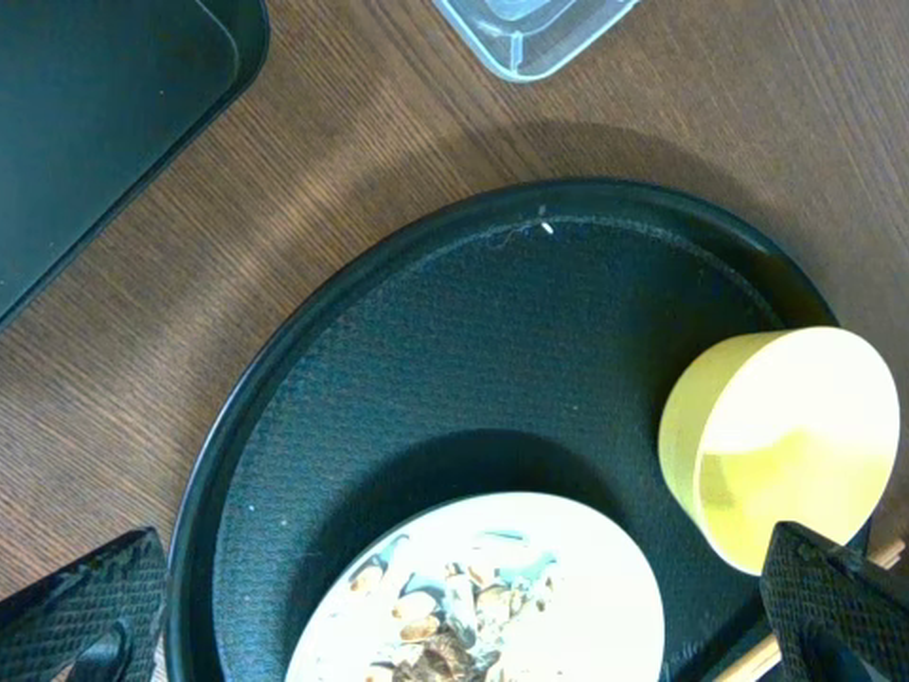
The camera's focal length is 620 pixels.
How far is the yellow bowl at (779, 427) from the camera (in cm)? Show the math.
True size ≈ 11.6 cm
Edges: (667, 484), (896, 401)
Apparent size = sqrt((896 - 667)^2 + (484 - 401)^2) = 244 px
Depth = focal length * true size / apparent size = 620 * 11.6 / 244 = 29.5 cm
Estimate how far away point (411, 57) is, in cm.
24.8
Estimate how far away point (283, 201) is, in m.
0.241
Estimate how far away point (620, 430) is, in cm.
30.7
